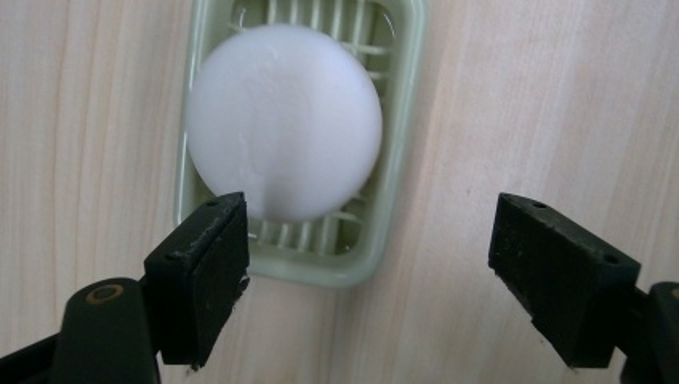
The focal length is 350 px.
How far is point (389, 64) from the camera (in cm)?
12.7
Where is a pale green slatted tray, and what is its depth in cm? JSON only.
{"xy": [324, 252], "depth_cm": 14.6}
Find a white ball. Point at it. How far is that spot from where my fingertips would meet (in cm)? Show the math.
Where the fingertips would meet: pixel (369, 215), depth ≈ 11.4 cm
White ball: pixel (317, 157), depth ≈ 11.2 cm
Ahead = object depth - fingertip depth = 11.2 - 11.4 = -0.2 cm
Right of the fingertips ≈ -1.7 cm
Down from the fingertips ≈ -1.9 cm
Total distance = sqrt(ahead^2 + right^2 + down^2) = sqrt((-0.2)^2 + (-1.7)^2 + (-1.9)^2) = 2.6 cm
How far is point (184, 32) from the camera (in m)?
0.157
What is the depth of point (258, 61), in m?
0.111
